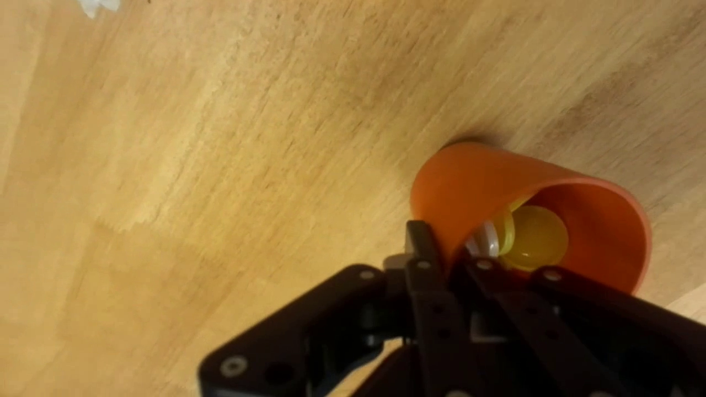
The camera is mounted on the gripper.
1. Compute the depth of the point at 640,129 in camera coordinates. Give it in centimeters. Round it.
21 cm.
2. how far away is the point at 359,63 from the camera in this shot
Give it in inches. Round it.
8 in.
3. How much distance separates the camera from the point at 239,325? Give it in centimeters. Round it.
31 cm.
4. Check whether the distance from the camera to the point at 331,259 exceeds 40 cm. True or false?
False.
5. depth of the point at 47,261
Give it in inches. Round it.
11 in.
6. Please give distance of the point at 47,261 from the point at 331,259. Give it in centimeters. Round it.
20 cm.
